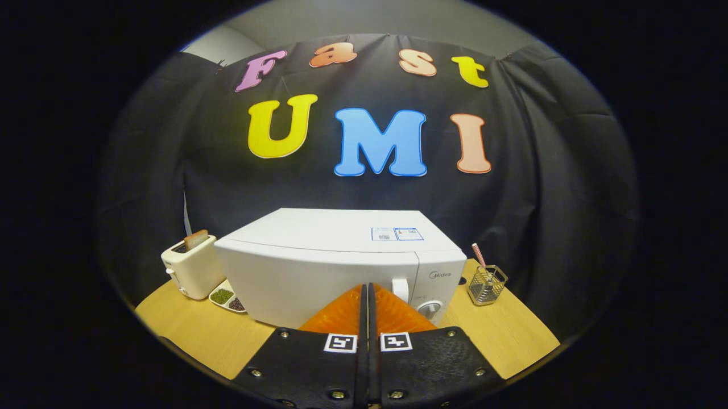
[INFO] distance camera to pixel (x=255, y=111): 59.4 centimetres
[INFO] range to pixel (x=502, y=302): 35.7 centimetres
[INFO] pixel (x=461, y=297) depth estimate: 41.7 centimetres
